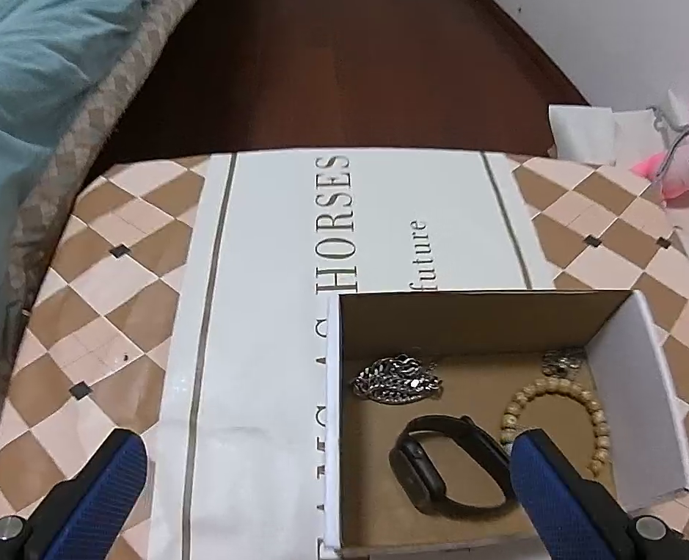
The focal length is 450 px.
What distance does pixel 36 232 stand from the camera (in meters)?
0.380

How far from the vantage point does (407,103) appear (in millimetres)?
1212

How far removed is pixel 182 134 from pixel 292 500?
113.2 centimetres

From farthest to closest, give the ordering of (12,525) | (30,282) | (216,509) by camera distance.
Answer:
(30,282), (216,509), (12,525)

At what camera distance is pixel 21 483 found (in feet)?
0.703

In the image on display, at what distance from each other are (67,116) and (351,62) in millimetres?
1130

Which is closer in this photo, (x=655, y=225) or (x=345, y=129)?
(x=655, y=225)

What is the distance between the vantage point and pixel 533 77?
1354 mm

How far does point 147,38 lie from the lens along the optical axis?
0.620m

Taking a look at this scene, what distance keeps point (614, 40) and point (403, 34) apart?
31.85 inches

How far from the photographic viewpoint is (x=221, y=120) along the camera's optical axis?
1169 millimetres

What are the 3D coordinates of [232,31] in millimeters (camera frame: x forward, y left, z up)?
(1551, 432, 992)

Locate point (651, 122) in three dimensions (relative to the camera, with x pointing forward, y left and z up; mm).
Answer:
(801, -695, 364)

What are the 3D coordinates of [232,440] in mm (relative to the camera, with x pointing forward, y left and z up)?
(243, 65, -92)

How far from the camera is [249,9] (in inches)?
66.45

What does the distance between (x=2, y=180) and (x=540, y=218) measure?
45.5 centimetres

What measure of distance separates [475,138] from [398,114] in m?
0.219

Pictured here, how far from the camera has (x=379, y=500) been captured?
223 millimetres

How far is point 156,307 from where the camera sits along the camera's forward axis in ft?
0.965

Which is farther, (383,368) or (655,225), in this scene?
(655,225)

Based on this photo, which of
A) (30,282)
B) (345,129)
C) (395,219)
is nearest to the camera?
(395,219)

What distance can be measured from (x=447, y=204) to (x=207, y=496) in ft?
0.899
